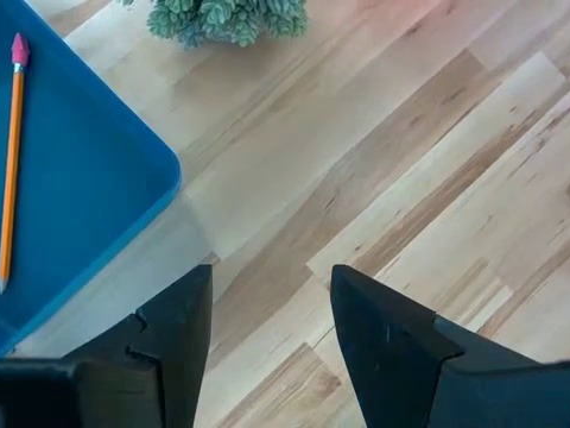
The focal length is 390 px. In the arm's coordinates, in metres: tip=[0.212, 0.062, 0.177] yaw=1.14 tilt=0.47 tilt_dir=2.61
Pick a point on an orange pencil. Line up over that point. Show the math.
Orange pencil: pixel (20, 52)
Where the gripper would land: (244, 271)
Error right in the image ≈ -0.178 m
Error up in the image ≈ 0.171 m
Image right, in the arm's axes = (cos(yaw), sin(yaw)) = (cos(1.14), sin(1.14)) = (0.418, 0.909)
Image up, in the arm's axes = (-sin(yaw), cos(yaw)) = (-0.909, 0.418)
Move = error right * image right + error up * image up = -0.178 * (0.418, 0.909) + 0.171 * (-0.909, 0.418) = (-0.230, -0.090) m
Goal = tip + move = (0.212, 0.062) + (-0.230, -0.090) = (-0.018, -0.028) m
Distance to move = sqrt((-0.230)^2 + (-0.090)^2) = 0.247 m
Lined up already (within 0.02 m)? 0.247 >= 0.02, so no
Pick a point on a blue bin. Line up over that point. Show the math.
Blue bin: pixel (100, 168)
Where the gripper would land: (244, 271)
Error right in the image ≈ -0.115 m
Error up in the image ≈ 0.082 m
Image right, in the arm's axes = (cos(yaw), sin(yaw)) = (cos(1.14), sin(1.14)) = (0.418, 0.909)
Image up, in the arm's axes = (-sin(yaw), cos(yaw)) = (-0.909, 0.418)
Move = error right * image right + error up * image up = -0.115 * (0.418, 0.909) + 0.082 * (-0.909, 0.418) = (-0.123, -0.070) m
Goal = tip + move = (0.212, 0.062) + (-0.123, -0.070) = (0.089, -0.008) m
Distance to move = sqrt((-0.123)^2 + (-0.070)^2) = 0.142 m
Lined up already (within 0.02 m)? 0.142 >= 0.02, so no
